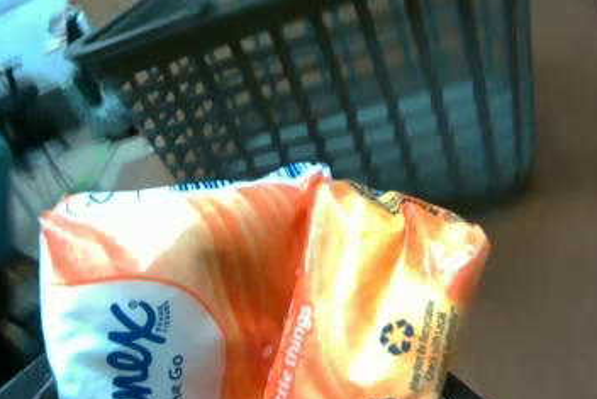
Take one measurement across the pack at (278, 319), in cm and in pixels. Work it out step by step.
Actual size ≈ 5.7 cm
Endpoints: (43, 319), (457, 319)
Size in the image = 457 - 43 = 414 px
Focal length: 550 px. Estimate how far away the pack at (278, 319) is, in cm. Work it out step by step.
Depth = focal length × actual size / size in the image = 550 × 5.7 / 414 = 7.6 cm
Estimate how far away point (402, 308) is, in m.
0.076
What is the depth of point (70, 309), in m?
0.076
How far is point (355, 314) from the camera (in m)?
0.076
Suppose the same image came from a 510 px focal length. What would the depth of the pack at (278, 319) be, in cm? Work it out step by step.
Depth = focal length × actual size / size in the image = 510 × 5.7 / 414 = 7.0 cm
